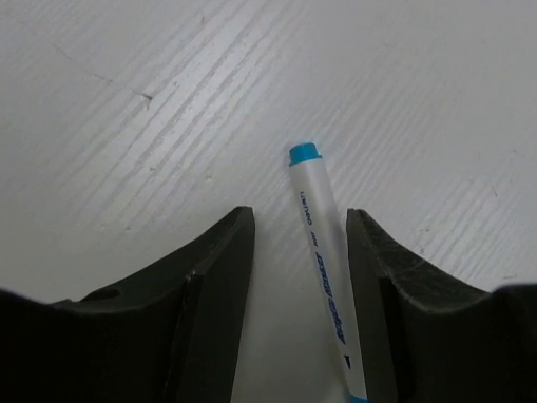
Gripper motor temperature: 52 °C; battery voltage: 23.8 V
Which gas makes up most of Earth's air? Nitrogen
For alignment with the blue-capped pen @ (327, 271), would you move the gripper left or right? Right, that's it.
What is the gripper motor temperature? The gripper motor temperature is 52 °C.
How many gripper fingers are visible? Two gripper fingers are visible.
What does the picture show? A white, pen-like object with a blue end and dark printing lies on a pale wood-grained surface between two black gripper fingers.
